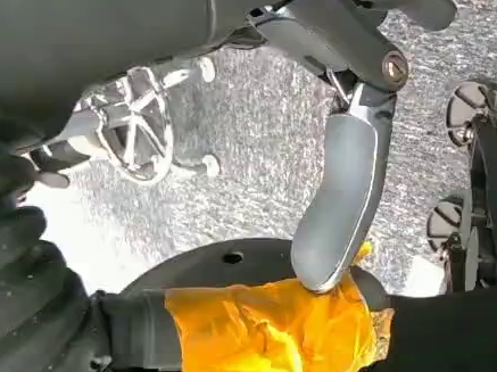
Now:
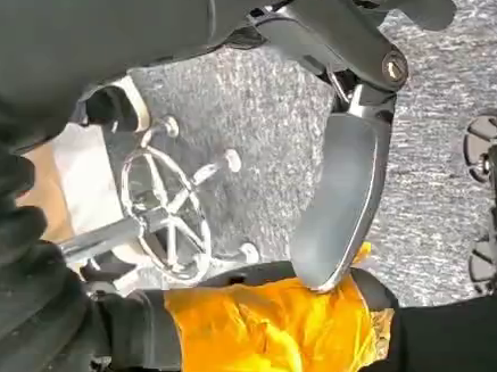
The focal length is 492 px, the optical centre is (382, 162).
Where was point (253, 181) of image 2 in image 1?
[224, 95]
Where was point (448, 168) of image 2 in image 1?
[427, 125]
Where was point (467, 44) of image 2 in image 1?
[474, 6]
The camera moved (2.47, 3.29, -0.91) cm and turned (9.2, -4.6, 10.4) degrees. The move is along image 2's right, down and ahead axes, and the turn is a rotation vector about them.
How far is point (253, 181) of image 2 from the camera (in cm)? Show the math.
Match in image 1: (224, 95)
Lens distortion: small
Without the rotation = (224, 95) rotated by (-9.2, 4.6, -10.4) degrees = (265, 200)
Shift in y = 200 - 181 = 19 px
Pixels from centre = 200 - 162 = 38 px
Depth = (focal length * move down - pixels from centre * move ahead) / shift = (492 * 3.29 - 38 * (-0.91)) / 19 = (1618.68 - (-34.58)) / 19 = 1653.26 / 19 = 87.0 cm
